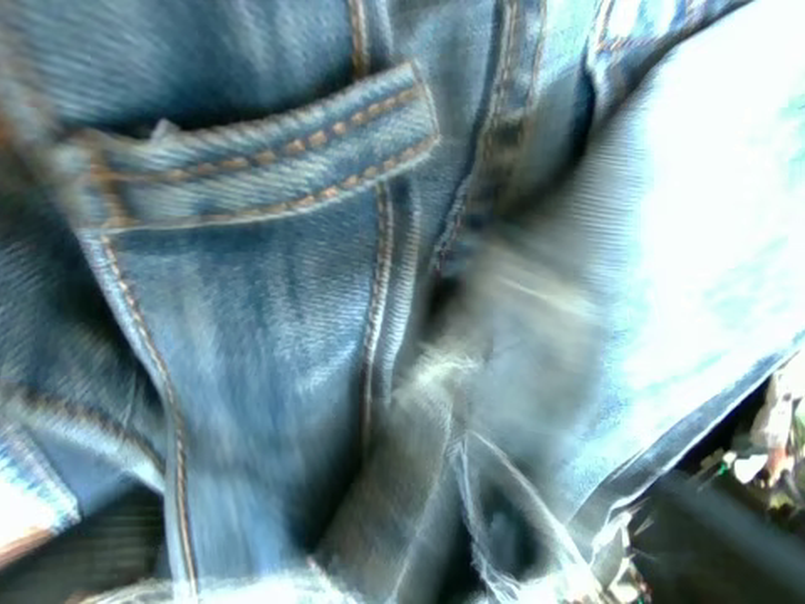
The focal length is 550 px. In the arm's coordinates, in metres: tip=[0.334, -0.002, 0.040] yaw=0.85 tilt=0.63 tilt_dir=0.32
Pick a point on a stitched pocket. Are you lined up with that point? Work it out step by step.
Stitched pocket: at (262, 151)
Going straight down, the gripper lands at: (290, 313)
Error right in the picture ≈ -0.001 m
Error up in the picture ≈ 0.043 m
Picture right, in the arm's axes = (cos(yaw), sin(yaw)) = (cos(0.85), sin(0.85)) = (0.660, 0.751)
Picture up, in the arm's axes = (-sin(yaw), cos(yaw)) = (-0.751, 0.660)
Move = error right · picture right + error up · picture up = -0.001 · (0.660, 0.751) + 0.043 · (-0.751, 0.660) = (-0.033, 0.028) m
New position = tip + move = (0.334, -0.002) + (-0.033, 0.028) = (0.301, 0.026) m
Distance to move = √((-0.033)² + 0.028²) = 0.043 m
Lined up (within 0.02 m)? 0.043 ≥ 0.02, so no
